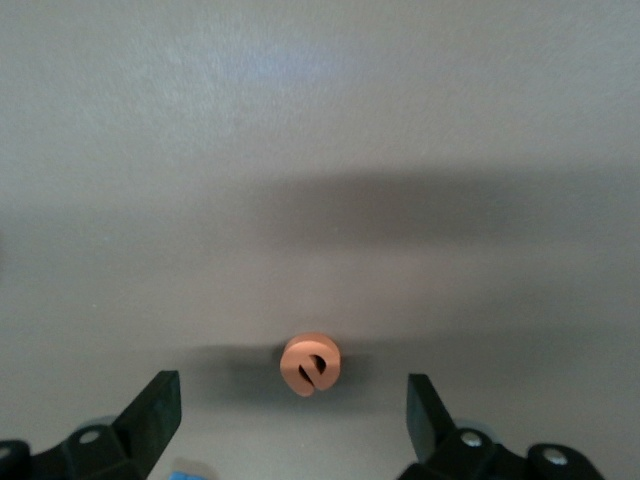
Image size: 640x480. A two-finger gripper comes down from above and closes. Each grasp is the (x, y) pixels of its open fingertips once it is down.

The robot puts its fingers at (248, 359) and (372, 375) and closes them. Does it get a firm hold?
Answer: Yes

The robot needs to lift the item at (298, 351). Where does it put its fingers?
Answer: [[258, 352], [363, 369]]

